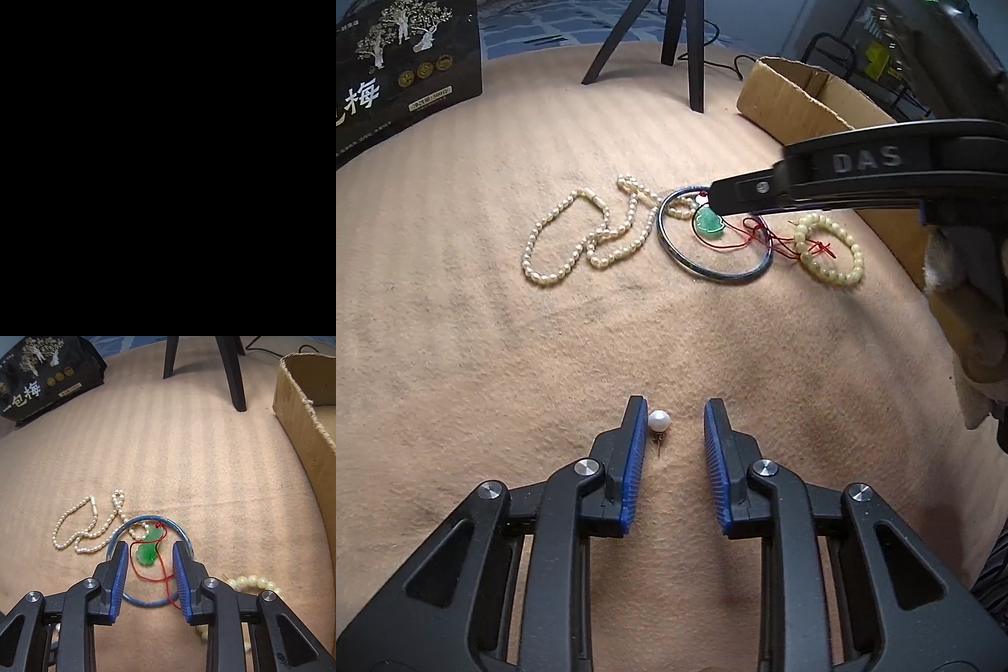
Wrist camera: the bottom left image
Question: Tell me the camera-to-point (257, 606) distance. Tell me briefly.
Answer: The camera is 2.6 inches from point (257, 606).

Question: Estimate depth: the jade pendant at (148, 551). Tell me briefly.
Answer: I'd say 5.6 inches.

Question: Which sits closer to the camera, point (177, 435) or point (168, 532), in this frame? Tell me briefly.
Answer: It looks like point (168, 532) is nearer.

